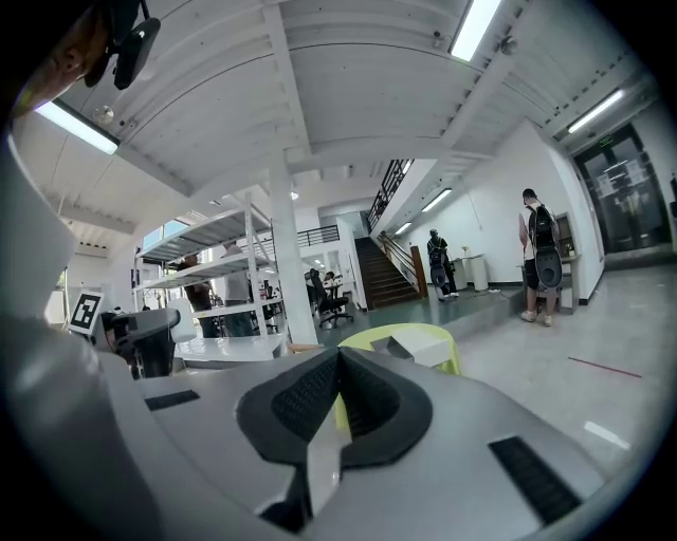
[INFO] lens-to-point (227, 357) distance: 3.7 ft
[INFO] viewer distance to point (401, 298): 12.2 ft
[INFO] point (398, 280) or point (243, 226) farther away: Point (398, 280)
